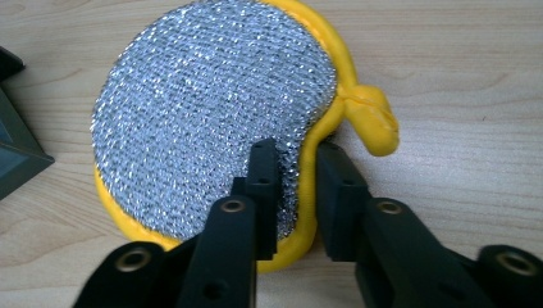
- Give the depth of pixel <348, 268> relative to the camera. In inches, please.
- 4.3 inches
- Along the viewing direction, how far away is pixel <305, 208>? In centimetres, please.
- 9.1 centimetres
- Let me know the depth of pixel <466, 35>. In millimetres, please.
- 129 millimetres
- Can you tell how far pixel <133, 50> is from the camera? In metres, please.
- 0.111 metres
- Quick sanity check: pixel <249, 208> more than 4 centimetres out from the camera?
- Yep
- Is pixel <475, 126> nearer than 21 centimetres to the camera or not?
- Yep
